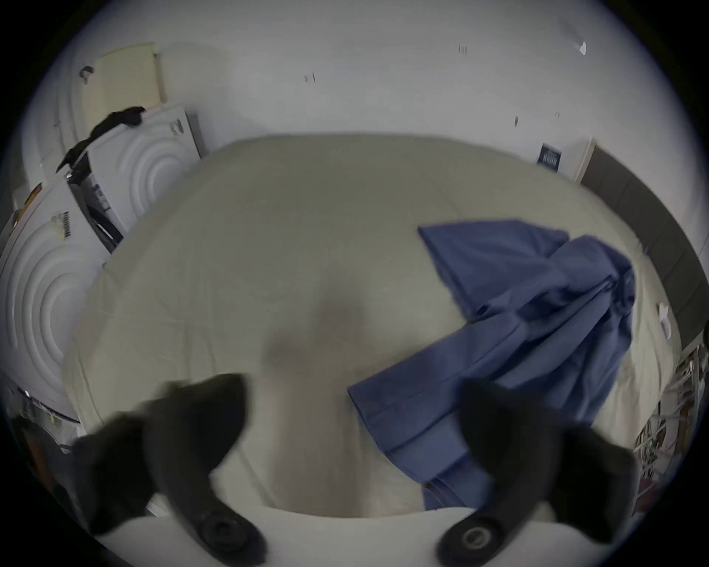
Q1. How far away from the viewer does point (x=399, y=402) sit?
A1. Roughly 13.6cm.

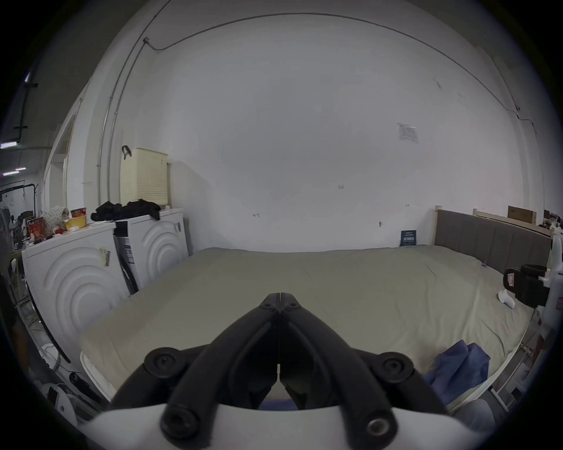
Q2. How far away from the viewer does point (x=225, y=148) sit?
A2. Roughly 118.0cm.

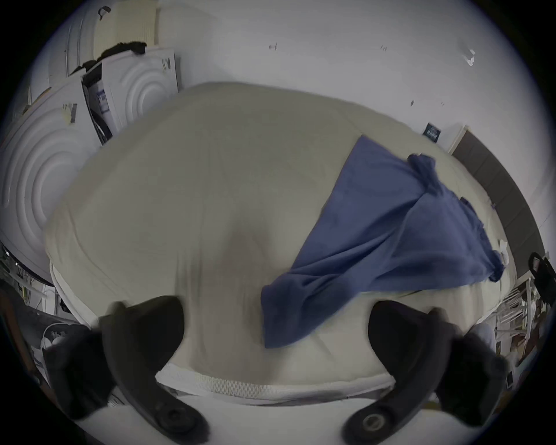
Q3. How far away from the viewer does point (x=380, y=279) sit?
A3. Roughly 15.7cm.

